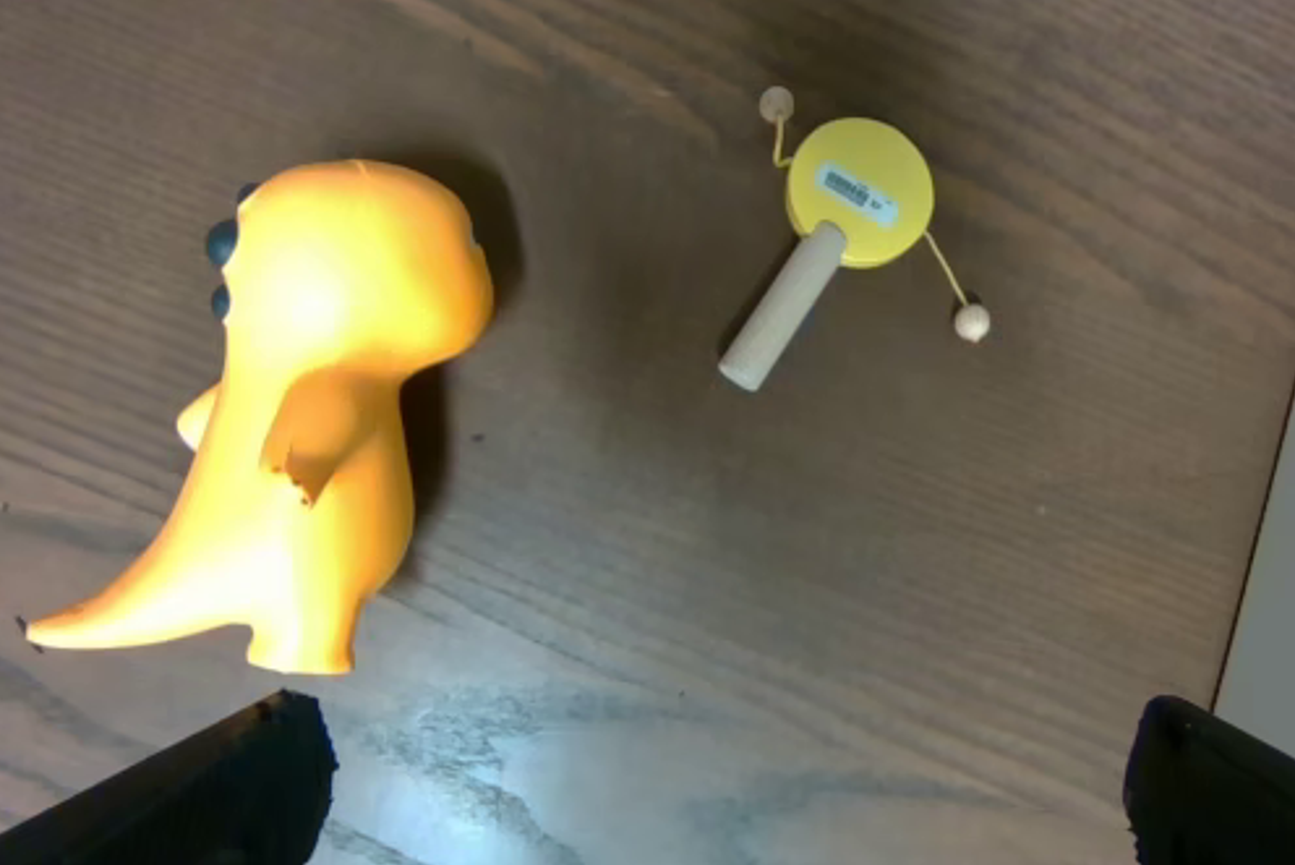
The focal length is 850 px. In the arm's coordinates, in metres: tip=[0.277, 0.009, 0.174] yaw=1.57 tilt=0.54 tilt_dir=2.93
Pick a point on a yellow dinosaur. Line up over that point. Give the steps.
Yellow dinosaur: pixel (353, 296)
Going straight down, the gripper lands at: (643, 582)
Offset right in the image ≈ -0.077 m
Offset up in the image ≈ 0.078 m
Image right, in the arm's axes = (cos(yaw), sin(yaw)) = (cos(1.57), sin(1.57)) = (0.001, 1.000)
Image up, in the arm's axes = (-sin(yaw), cos(yaw)) = (-1.000, 0.001)
Move = offset right × image right + offset up × image up = -0.077 × (0.001, 1.000) + 0.078 × (-1.000, 0.001) = (-0.078, -0.077) m
Goal = tip + move = (0.277, 0.009) + (-0.078, -0.077) = (0.199, -0.068) m
Distance to move = √((-0.078)² + (-0.077)²) = 0.110 m
Lined up already (within 0.02 m)? 0.110 ≥ 0.02, so no
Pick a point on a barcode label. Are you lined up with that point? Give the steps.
Barcode label: pixel (834, 179)
Going straight down, the gripper lands at: (643, 582)
Offset right in the image ≈ 0.060 m
Offset up in the image ≈ 0.132 m
Image right, in the arm's axes = (cos(yaw), sin(yaw)) = (cos(1.57), sin(1.57)) = (0.001, 1.000)
Image up, in the arm's axes = (-sin(yaw), cos(yaw)) = (-1.000, 0.001)
Move = offset right × image right + offset up × image up = 0.060 × (0.001, 1.000) + 0.132 × (-1.000, 0.001) = (-0.132, 0.060) m
Goal = tip + move = (0.277, 0.009) + (-0.132, 0.060) = (0.145, 0.069) m
Distance to move = √((-0.132)² + 0.060²) = 0.145 m
Lined up (within 0.02 m)? 0.145 ≥ 0.02, so no
